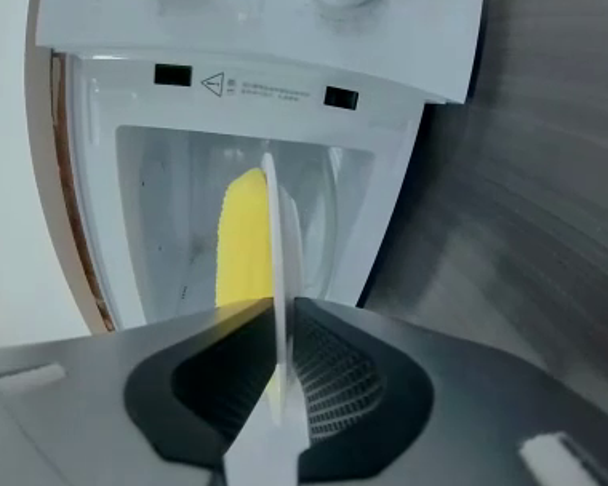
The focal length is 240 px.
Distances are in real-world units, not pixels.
How far is pixel (415, 357) from pixel (378, 63)?
Straight line: 4.9 inches.
whats closer to the camera pixel (415, 357) or pixel (450, 149)
Pixel (415, 357) sits closer.
Say the depth of pixel (375, 151).
6.0 inches from the camera.
How much is the distance from pixel (223, 123) to pixel (242, 344)?
Close to 4.5 inches.
